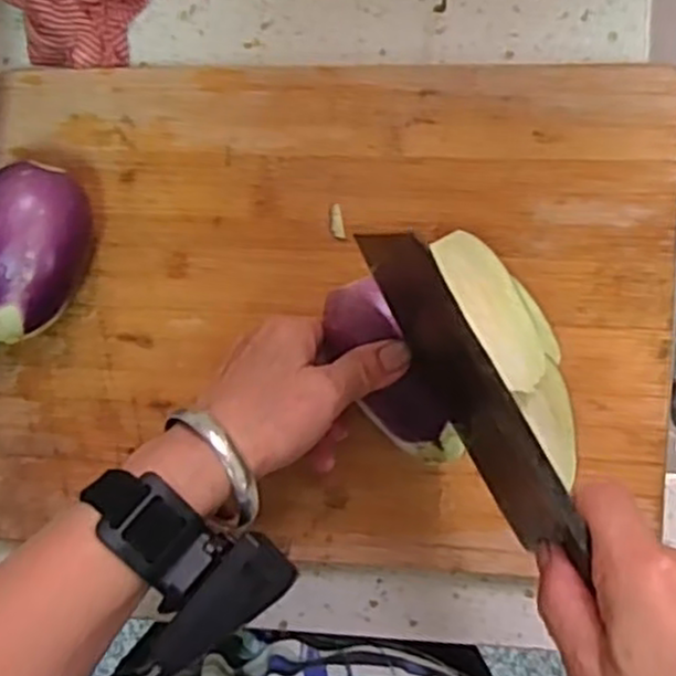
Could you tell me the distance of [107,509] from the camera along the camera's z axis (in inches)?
13.06

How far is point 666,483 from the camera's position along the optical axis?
1.615ft

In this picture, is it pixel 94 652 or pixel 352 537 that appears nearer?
pixel 94 652

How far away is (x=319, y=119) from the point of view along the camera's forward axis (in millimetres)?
460

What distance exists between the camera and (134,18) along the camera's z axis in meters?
0.47

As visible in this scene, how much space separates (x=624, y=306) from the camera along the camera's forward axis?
0.47 meters

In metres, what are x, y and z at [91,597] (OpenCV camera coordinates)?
(-0.102, 0.106, 0.320)

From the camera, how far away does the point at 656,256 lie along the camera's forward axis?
0.47m

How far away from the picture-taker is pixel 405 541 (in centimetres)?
47.6

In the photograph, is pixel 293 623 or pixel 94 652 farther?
pixel 293 623

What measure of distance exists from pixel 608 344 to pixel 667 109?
5.22 inches

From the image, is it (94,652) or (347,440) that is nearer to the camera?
(94,652)

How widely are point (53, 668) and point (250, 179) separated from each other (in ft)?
0.91

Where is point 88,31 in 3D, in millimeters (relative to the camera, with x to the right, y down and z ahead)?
(-149, -182, 456)

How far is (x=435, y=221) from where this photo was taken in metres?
0.46

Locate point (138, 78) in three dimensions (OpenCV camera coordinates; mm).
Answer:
(-120, -154, 461)

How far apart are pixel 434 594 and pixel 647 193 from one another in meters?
0.26

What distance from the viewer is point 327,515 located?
47.4cm

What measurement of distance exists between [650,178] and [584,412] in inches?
5.30

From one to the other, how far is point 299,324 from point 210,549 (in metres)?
0.12

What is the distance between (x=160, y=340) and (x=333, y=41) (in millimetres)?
207
